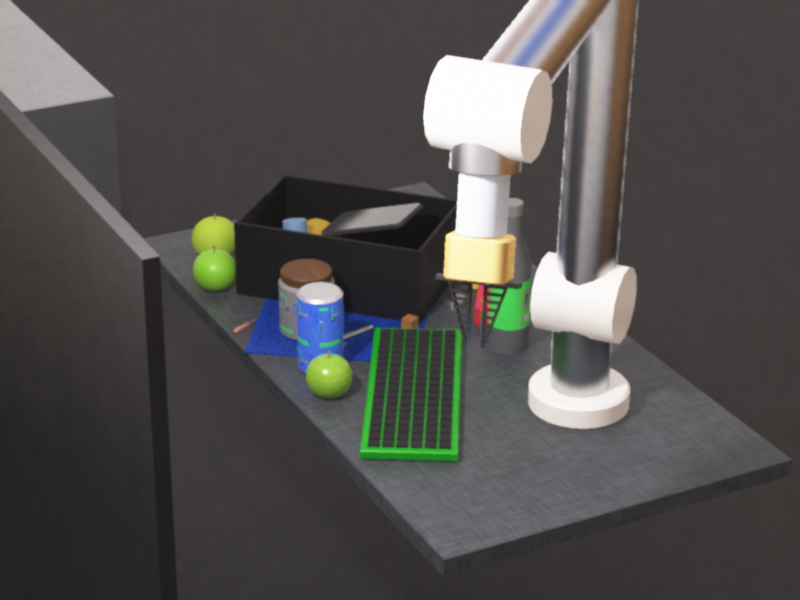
<question>Which sits in front relative to the camera, pixel [612, 573] or the can at [319, 322]?</question>
<answer>the can at [319, 322]</answer>
<question>Tell me the distance from the camera to the keyboard at [413, 395].</question>
<answer>2.89m</answer>
<question>Is the phone at [372, 219] set back farther from the camera than pixel [249, 550]?</question>
<answer>nope</answer>
<question>Give me the direct distance from the keyboard at [413, 395] to pixel [249, 550].</question>
<answer>0.97m</answer>
<question>Is the bottle at [515, 301] out past 7m from the camera?</question>
<answer>nope</answer>
<question>Can you estimate how far pixel [625, 0] is from the phone at [372, 219]?</question>
<answer>0.69m</answer>
